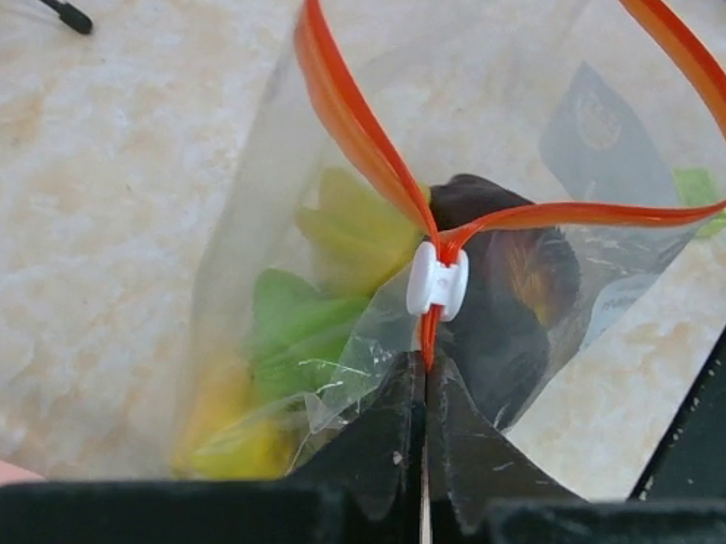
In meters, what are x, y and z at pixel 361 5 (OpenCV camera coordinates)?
(0.000, -0.220, 0.531)

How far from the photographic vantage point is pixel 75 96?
45.7 cm

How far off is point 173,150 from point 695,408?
0.381m

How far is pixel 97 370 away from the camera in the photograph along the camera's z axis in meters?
0.365

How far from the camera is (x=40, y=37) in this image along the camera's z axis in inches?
18.90

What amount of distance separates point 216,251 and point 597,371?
24.9 cm

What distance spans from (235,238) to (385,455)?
12.91 inches

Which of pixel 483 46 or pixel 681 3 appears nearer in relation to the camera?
pixel 483 46

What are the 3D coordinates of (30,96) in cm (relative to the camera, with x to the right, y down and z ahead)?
(-22.4, -11.9, 45.3)

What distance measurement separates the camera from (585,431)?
0.369 m

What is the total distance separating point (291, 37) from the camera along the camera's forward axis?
480 mm

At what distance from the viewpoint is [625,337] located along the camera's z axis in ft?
1.317

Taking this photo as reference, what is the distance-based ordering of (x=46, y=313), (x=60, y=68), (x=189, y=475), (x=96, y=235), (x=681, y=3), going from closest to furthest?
(x=189, y=475), (x=46, y=313), (x=96, y=235), (x=60, y=68), (x=681, y=3)

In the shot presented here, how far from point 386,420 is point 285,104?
0.386 metres

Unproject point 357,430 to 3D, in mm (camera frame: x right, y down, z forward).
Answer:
(-1, 24, 97)

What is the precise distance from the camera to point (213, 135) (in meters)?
0.451

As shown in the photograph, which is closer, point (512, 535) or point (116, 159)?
point (512, 535)

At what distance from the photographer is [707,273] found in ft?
1.420

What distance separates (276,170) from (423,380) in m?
0.325

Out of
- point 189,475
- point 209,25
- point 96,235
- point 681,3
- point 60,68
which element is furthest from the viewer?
point 681,3

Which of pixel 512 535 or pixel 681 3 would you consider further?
pixel 681 3

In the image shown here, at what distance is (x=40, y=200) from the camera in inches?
16.32

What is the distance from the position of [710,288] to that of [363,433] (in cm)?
41.3
